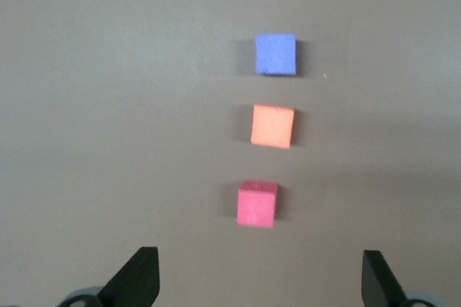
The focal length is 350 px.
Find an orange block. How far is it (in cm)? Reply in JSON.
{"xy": [273, 121], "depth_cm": 54.2}
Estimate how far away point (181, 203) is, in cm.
63.6
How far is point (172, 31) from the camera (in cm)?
58.8
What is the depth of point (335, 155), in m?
0.61
